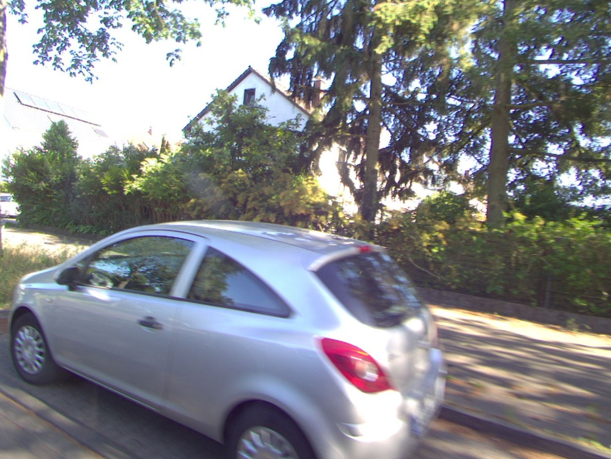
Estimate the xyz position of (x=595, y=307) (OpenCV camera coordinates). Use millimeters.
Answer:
(4928, 1278, 7153)

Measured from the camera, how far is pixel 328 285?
226 centimetres

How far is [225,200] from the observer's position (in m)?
11.0

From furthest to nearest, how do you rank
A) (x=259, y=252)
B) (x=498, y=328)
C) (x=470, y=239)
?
(x=470, y=239)
(x=498, y=328)
(x=259, y=252)

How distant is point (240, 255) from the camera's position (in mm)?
2482

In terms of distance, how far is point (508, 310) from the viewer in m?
7.74

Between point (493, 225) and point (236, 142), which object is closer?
point (493, 225)

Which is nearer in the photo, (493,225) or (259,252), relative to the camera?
(259,252)

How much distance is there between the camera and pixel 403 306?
8.74 ft

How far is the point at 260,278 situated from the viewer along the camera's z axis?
2.39 meters

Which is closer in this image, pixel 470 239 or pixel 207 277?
pixel 207 277

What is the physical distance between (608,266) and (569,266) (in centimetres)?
55

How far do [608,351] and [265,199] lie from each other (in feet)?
23.9

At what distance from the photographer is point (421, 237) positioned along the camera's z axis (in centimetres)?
945

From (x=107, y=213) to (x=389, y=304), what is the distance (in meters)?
13.5

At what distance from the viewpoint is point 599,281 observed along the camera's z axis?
8288 millimetres

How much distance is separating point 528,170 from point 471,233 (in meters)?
5.86

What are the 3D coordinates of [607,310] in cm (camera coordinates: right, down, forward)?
(543, 141, 757)

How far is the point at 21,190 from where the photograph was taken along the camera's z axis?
16.5m

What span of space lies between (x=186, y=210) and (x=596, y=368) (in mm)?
9628

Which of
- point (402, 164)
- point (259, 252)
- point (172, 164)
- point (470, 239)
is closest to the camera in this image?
point (259, 252)

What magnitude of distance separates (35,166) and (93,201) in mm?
3526

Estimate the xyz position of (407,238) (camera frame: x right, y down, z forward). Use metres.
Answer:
(2.16, 0.20, 8.91)
